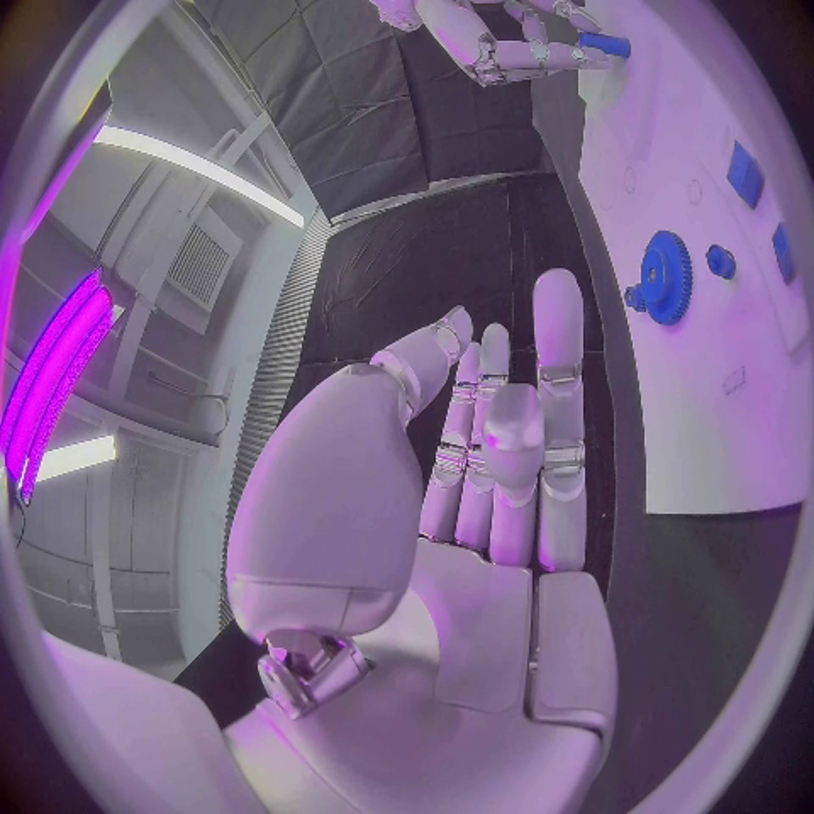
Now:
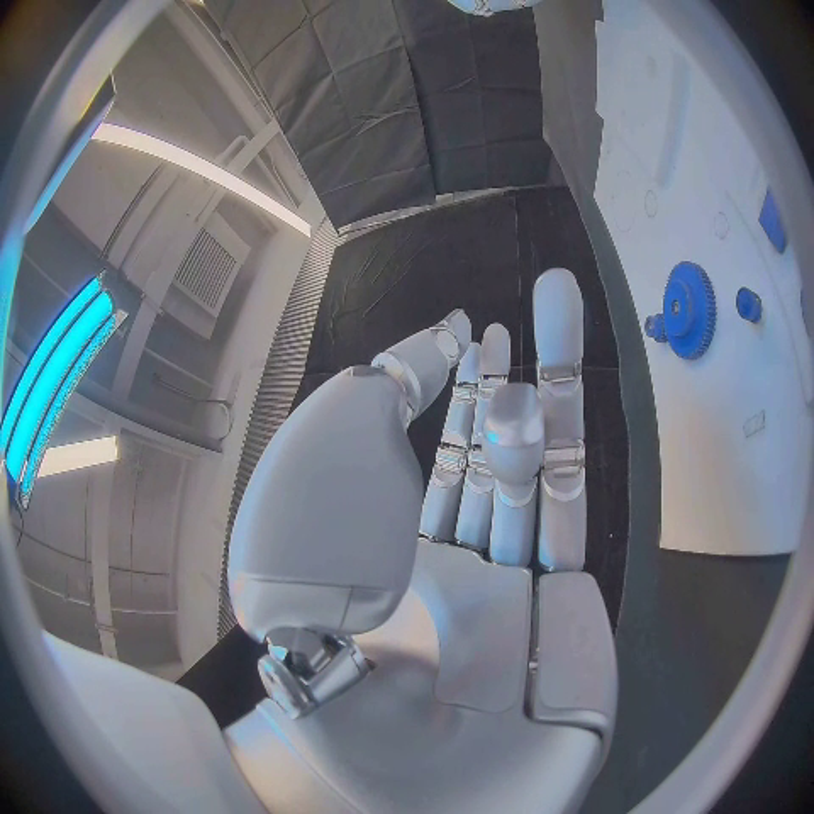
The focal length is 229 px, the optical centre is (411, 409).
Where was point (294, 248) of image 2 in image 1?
[286, 240]
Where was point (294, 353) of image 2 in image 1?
[288, 345]
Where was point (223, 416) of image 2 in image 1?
[219, 410]
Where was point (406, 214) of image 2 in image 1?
[399, 202]
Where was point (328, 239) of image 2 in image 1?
[321, 229]
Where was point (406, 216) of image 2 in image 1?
[399, 204]
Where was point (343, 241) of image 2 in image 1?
[336, 231]
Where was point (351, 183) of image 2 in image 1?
[343, 174]
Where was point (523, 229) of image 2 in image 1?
[514, 216]
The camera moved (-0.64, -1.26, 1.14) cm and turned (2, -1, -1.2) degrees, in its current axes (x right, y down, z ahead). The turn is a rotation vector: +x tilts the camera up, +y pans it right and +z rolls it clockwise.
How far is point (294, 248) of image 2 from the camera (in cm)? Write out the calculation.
Same point in image 1: (286, 240)
Lens distortion: too large to triangulate
Depth: about 155.3 cm
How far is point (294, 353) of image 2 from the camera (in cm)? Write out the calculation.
Same point in image 1: (288, 345)
Lens distortion: too large to triangulate
Depth: about 117.3 cm
